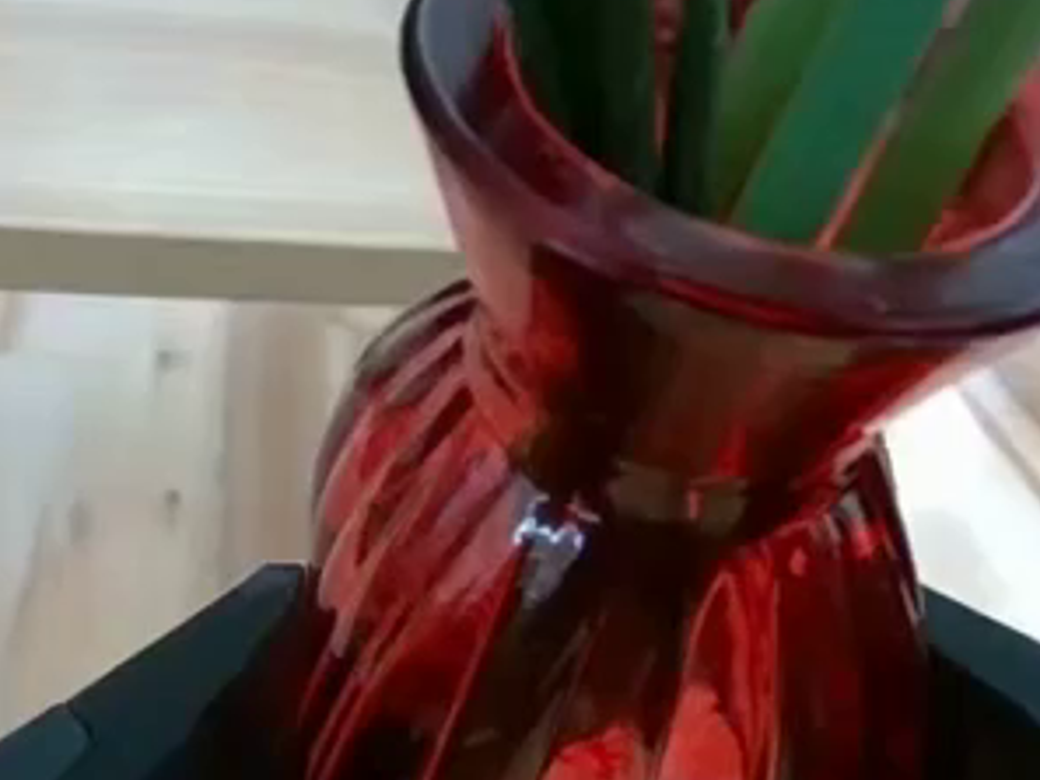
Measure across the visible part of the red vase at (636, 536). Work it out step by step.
True size ≈ 4.9 cm
Endpoints: (318, 475), (917, 590)
Size in pixels = √((917 - 318)² + (590 - 475)²) = 610 px
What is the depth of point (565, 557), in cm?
7.5
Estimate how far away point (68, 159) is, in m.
0.20
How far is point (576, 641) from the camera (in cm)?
7.5
